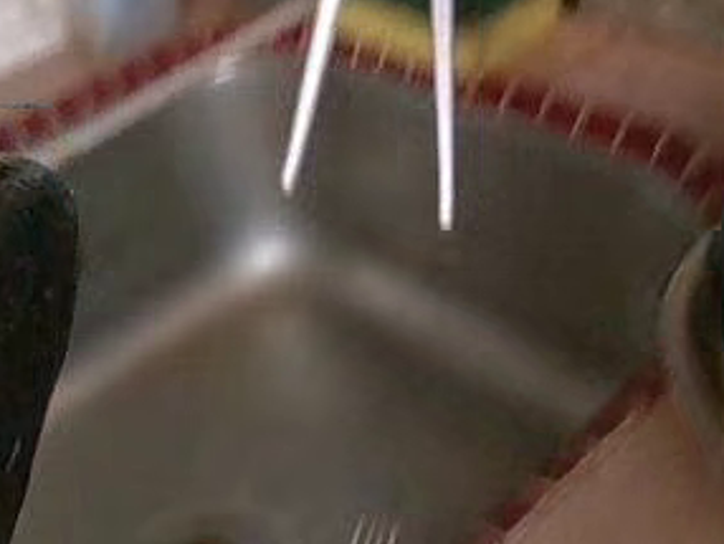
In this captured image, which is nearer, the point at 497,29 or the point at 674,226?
the point at 674,226

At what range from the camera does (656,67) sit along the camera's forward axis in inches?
17.66

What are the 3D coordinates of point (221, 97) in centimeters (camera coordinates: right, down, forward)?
(-7.6, -9.4, 53.9)

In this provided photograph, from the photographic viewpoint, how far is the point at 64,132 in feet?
1.63

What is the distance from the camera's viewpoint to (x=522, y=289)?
0.51m

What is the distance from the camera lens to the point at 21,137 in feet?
1.62

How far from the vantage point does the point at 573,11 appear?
49.9cm

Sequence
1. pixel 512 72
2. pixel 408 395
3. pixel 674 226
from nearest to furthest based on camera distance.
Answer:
1. pixel 674 226
2. pixel 512 72
3. pixel 408 395

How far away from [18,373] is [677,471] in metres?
0.23

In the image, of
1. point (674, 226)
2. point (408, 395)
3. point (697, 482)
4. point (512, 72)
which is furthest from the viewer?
point (408, 395)

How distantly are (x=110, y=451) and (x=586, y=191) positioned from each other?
10.83 inches

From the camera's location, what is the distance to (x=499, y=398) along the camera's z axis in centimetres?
52.5

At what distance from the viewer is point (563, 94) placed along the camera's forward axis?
0.45 m

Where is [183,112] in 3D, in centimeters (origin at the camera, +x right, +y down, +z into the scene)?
(-9.5, -8.5, 53.1)

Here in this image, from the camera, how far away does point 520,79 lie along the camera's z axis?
46.2 cm

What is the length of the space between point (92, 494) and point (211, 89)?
0.702 feet

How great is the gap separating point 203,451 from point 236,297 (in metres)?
0.10

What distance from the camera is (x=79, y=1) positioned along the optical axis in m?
0.52

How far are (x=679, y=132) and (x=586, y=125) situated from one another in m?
0.04

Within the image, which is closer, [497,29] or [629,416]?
[629,416]

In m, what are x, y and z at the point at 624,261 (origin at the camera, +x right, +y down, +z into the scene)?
(0.111, -0.006, 0.443)

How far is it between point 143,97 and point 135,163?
0.04 meters

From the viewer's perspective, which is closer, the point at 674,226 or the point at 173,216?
the point at 674,226
